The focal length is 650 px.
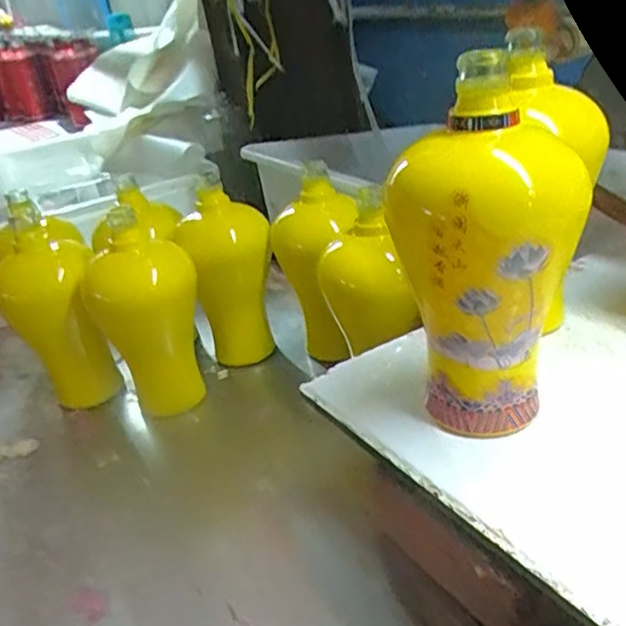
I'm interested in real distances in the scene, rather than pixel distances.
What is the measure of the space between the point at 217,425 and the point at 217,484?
9.1 cm

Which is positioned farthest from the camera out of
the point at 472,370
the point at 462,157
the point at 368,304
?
the point at 368,304

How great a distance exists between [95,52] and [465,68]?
0.945m

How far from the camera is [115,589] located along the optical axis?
48.5cm

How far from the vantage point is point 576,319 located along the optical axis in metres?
0.493

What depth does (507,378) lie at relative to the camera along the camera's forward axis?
37.0cm

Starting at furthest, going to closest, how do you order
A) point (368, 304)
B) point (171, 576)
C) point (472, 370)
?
point (368, 304) → point (171, 576) → point (472, 370)

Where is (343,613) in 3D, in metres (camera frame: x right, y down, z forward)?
(0.021, 0.207, 0.445)

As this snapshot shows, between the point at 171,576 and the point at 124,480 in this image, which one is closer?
the point at 171,576

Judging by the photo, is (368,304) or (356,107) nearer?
(368,304)

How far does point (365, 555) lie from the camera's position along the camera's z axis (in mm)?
482

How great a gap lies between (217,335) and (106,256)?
0.569 ft

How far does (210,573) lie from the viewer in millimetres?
490

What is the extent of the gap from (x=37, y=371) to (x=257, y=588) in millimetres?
449

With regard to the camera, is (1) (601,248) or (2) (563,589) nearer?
(2) (563,589)

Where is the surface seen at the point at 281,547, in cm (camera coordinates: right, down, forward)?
(-2.4, 18.3, 50.4)

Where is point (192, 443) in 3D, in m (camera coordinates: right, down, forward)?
(-0.120, 0.130, 0.644)

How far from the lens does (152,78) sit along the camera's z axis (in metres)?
1.142

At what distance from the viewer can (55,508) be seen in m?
0.575

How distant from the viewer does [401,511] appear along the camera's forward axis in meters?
0.400

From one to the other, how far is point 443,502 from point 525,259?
137 mm

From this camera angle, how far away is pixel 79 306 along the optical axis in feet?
2.164

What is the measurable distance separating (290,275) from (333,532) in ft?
1.019
